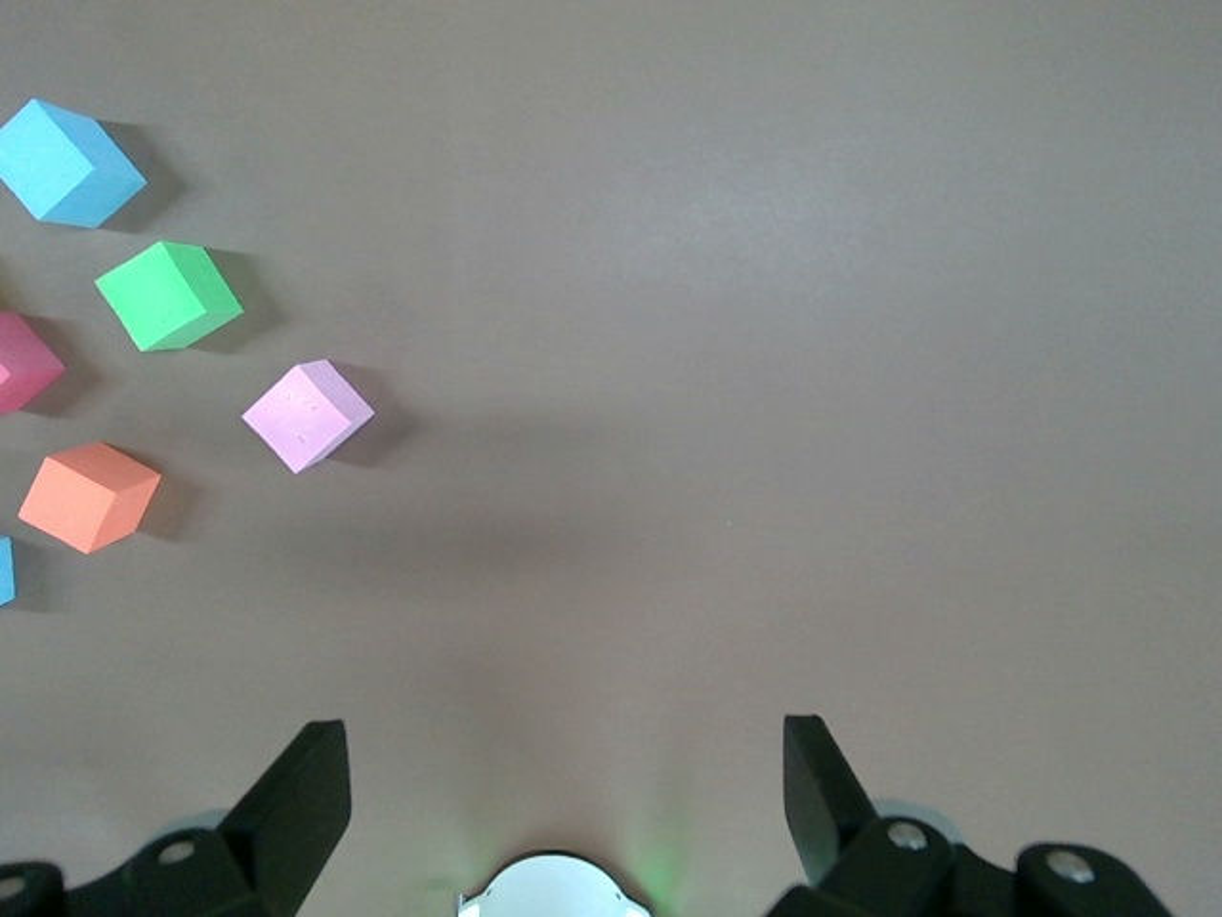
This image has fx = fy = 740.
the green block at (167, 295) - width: 0.079 m
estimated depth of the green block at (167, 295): 0.545 m
